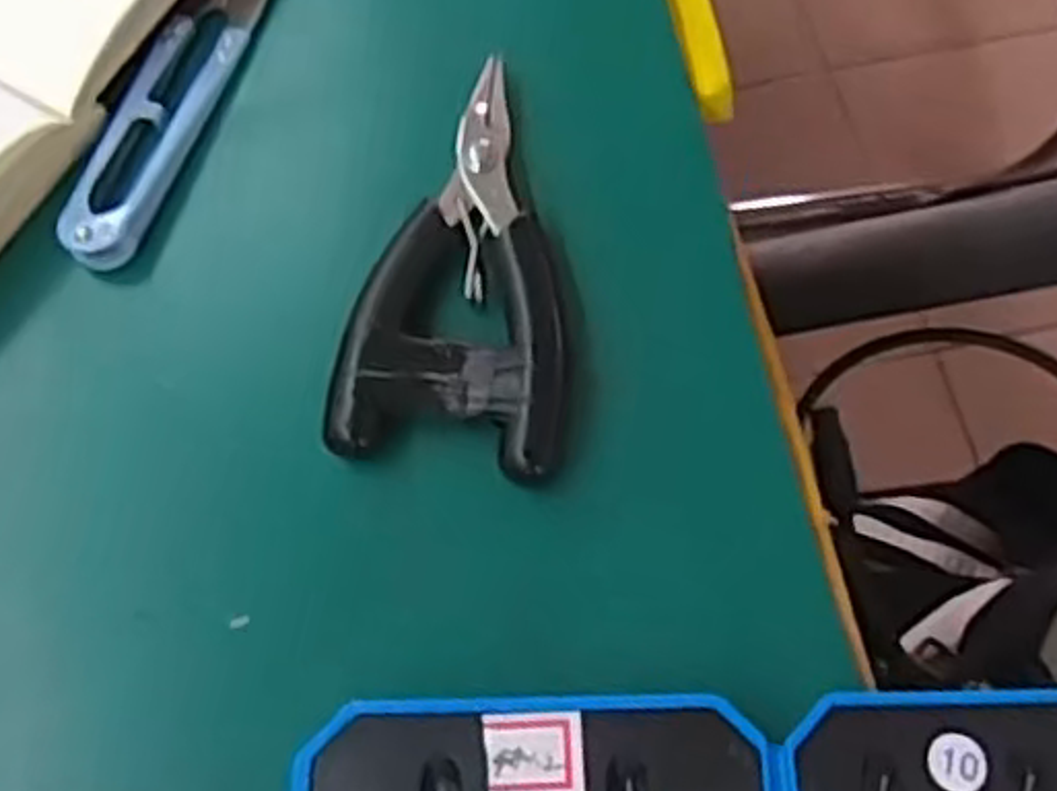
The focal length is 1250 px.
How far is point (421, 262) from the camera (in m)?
0.270
